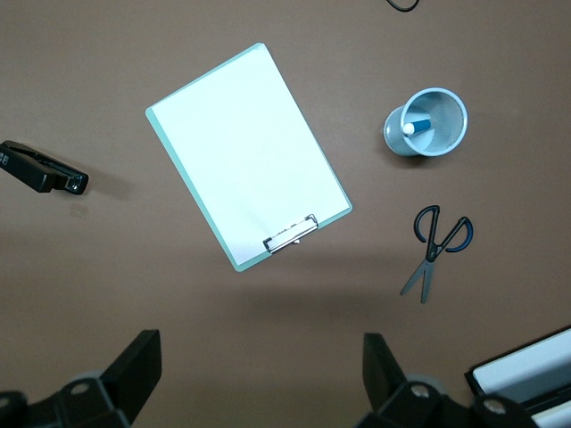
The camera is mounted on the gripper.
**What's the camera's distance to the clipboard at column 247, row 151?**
56.4cm

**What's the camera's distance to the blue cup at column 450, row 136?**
48.6cm

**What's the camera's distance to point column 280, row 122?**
55.9cm

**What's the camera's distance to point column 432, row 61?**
54.5cm

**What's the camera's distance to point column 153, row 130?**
56.6cm

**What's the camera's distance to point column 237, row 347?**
59.5cm

